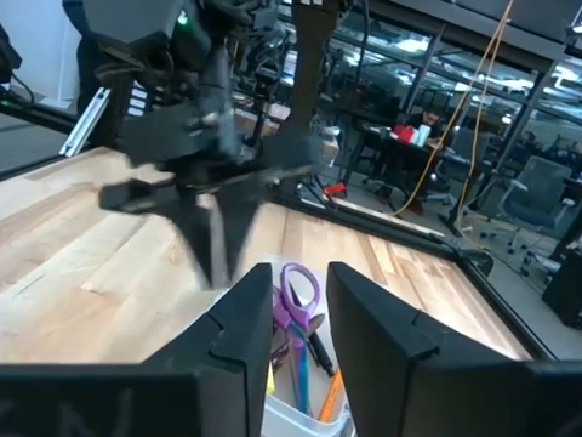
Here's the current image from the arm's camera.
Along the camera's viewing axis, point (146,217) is 0.519 m out.
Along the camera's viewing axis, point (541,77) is 4.123 m out.
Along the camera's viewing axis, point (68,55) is 3.303 m out.
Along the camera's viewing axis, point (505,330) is 0.555 m out.
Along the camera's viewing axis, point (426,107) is 4.255 m out.
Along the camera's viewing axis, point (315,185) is 0.770 m out.
